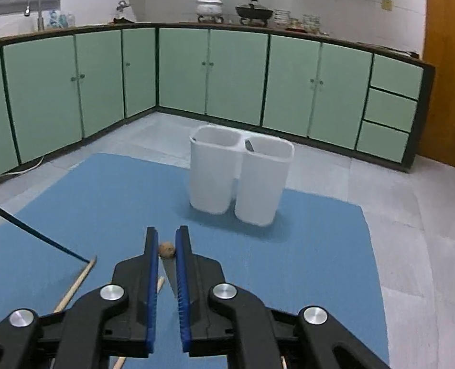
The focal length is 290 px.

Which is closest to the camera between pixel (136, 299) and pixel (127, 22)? pixel (136, 299)
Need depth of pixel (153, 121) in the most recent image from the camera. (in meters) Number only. 2.27
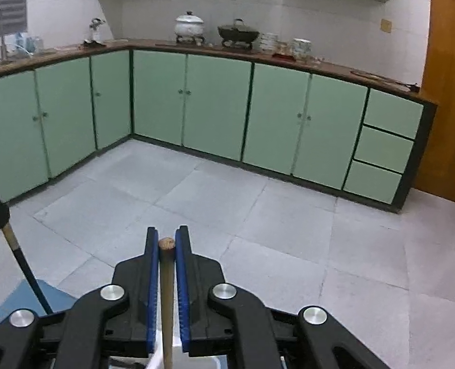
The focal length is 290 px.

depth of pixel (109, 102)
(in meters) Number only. 1.94
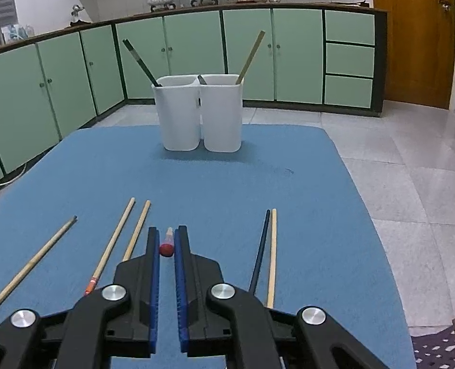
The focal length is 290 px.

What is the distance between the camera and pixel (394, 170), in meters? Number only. 1.39
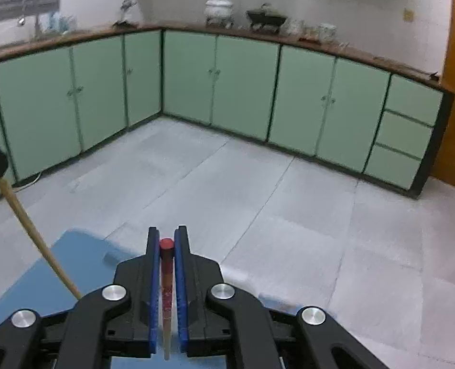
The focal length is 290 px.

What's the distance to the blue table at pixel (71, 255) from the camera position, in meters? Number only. 0.52
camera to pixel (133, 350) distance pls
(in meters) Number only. 0.07
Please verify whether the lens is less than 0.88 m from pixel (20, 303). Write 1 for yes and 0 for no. 1
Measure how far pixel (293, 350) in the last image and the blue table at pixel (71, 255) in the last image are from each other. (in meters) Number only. 0.57
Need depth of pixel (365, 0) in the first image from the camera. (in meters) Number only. 1.87
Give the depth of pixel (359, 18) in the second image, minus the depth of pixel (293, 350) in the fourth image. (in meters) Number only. 1.71
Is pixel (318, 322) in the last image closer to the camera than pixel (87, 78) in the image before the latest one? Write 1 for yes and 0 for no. 1
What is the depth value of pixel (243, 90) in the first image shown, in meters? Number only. 2.12
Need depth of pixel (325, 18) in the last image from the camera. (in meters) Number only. 1.95
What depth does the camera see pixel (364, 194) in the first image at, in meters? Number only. 1.59
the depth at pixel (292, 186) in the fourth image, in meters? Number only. 1.78
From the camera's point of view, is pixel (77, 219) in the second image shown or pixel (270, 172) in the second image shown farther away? pixel (270, 172) in the second image shown
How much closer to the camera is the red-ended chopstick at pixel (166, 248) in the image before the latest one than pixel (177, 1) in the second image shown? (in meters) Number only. 2.05
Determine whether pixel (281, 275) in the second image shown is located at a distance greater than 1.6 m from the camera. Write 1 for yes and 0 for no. 0
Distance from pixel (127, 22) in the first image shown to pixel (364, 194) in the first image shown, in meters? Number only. 2.03
